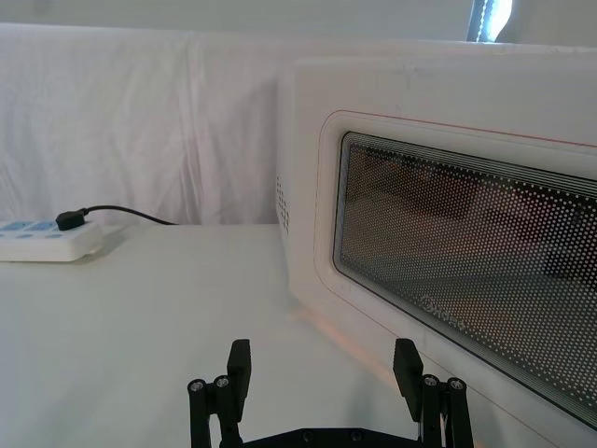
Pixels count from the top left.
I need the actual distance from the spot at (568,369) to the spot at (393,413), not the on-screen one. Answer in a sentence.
The vector from the spot at (568,369) to the spot at (393,413) has a length of 126 mm.

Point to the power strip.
(46,239)

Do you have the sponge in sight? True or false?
False

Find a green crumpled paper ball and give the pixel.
The camera can't see the green crumpled paper ball from here.

